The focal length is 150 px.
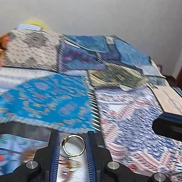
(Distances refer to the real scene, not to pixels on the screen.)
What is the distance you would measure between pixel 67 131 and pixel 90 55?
1.756 feet

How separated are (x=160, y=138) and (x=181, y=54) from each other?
2291 millimetres

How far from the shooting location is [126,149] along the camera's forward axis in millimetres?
243

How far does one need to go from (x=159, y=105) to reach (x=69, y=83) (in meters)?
0.255

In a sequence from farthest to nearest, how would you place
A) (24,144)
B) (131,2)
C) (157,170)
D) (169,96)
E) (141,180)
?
1. (131,2)
2. (169,96)
3. (24,144)
4. (157,170)
5. (141,180)

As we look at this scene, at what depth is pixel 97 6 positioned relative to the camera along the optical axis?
1.355 m

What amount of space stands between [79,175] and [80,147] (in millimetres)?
48

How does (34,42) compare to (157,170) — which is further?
(34,42)

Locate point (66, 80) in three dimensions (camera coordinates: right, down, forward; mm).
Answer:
(-74, -32, 455)

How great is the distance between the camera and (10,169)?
0.602ft

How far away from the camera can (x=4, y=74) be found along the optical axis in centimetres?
48.9

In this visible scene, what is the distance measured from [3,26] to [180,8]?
2.113 metres

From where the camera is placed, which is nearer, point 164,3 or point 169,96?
point 169,96

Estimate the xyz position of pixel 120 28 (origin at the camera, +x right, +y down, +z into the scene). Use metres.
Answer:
(0.336, -0.686, 1.563)

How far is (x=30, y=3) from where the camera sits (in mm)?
1158

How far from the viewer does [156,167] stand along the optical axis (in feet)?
0.670

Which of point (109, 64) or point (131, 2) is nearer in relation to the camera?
point (109, 64)

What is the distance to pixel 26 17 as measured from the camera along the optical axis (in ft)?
4.003

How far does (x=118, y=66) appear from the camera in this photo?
0.603 meters

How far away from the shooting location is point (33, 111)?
276 mm

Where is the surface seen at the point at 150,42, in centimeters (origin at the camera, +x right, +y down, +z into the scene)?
(75.8, -60.9, 177.1)

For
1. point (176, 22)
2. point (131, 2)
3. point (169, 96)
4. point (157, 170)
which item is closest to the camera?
point (157, 170)

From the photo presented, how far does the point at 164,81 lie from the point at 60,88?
1.777 feet
